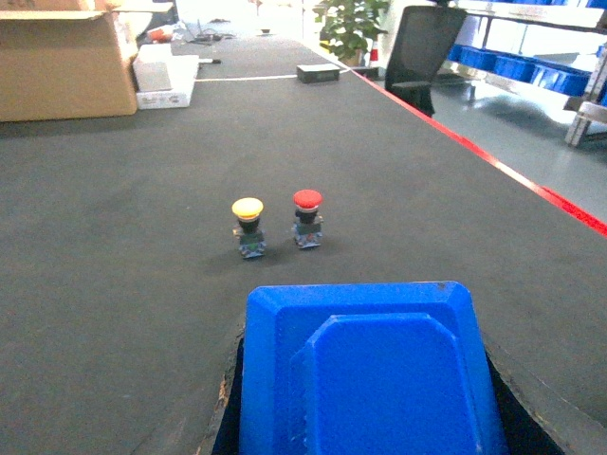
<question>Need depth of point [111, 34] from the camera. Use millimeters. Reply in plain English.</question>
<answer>The depth of point [111, 34] is 915 millimeters.</answer>
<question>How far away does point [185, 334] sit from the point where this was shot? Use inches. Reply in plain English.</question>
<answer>The z-distance from the camera to point [185, 334] is 16.5 inches.</answer>
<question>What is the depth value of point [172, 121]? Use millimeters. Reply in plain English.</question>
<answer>From the viewpoint of this photo, point [172, 121] is 989 millimeters away.</answer>
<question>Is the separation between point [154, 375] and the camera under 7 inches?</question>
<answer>No</answer>
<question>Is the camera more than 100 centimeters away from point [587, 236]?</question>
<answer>No</answer>
